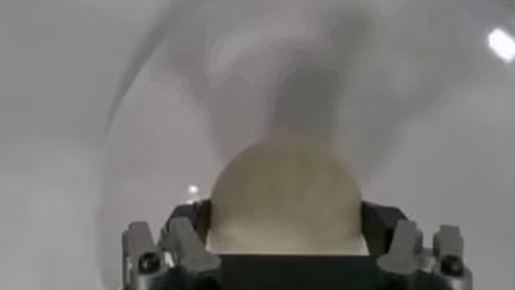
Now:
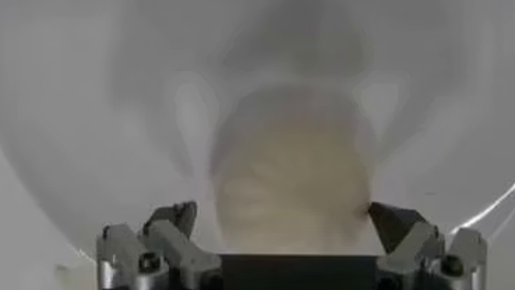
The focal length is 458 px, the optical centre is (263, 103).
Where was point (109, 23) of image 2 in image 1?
[203, 187]
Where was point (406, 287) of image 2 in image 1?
on the gripper
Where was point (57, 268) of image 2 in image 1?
out of view
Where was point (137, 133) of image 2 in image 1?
hidden
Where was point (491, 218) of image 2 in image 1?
out of view
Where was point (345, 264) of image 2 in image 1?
on the gripper
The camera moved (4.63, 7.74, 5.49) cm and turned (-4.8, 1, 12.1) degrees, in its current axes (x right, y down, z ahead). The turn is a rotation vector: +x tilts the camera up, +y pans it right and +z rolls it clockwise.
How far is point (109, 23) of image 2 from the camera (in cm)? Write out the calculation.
Same point in image 1: (203, 187)
Lens distortion: small
Without the rotation = (203, 187) rotated by (4.8, -1, -12.1) degrees = (210, 160)
Disparity in y = 160 - 23 = 137 px
Pixels from centre = 160 - 103 = 57 px
Depth = (focal length * move down - pixels from centre * move ahead) / disparity = (458 * 7.74 - 57 * 5.49) / 137 = (3544.92 - 312.93) / 137 = 3231.99 / 137 = 23.6 cm
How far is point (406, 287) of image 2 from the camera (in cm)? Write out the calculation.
Same point in image 1: it moves with the camera, so can't triangulate
Depth ~ 14.8 cm
